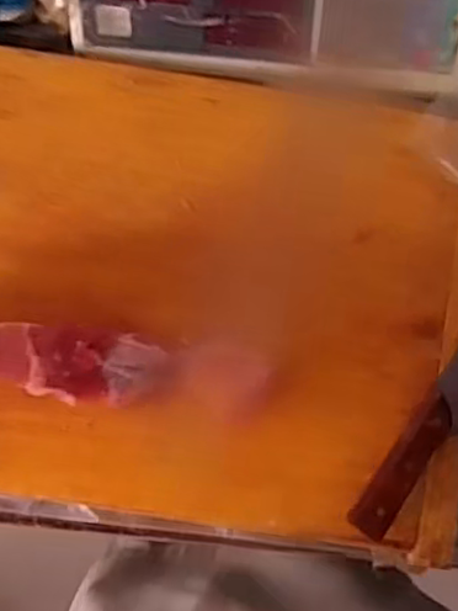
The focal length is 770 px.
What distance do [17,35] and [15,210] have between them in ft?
0.522

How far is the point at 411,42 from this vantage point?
606 mm

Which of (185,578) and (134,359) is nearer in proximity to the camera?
(134,359)

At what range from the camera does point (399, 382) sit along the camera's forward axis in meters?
0.603

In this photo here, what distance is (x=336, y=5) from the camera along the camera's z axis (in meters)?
0.610

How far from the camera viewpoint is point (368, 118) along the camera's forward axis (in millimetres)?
617

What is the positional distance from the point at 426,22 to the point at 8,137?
1.137ft

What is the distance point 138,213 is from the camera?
0.633 metres

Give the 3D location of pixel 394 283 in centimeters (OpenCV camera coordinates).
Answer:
(13.5, -1.7, 61.3)

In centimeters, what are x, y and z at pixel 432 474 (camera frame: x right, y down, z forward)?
(15.9, 13.2, 58.4)

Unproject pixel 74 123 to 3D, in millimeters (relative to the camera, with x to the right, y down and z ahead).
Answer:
(-123, -147, 642)

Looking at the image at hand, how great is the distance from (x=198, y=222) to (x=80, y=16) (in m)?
0.194

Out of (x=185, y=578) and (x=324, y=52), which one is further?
(x=185, y=578)

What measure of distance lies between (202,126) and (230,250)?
4.16 inches

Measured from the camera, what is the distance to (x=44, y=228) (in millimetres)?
638

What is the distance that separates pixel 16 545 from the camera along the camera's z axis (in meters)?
1.372

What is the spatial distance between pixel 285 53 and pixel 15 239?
0.882 ft

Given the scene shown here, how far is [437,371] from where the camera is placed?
1.957 feet

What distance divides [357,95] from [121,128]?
0.195 meters

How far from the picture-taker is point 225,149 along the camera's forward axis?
0.635 meters
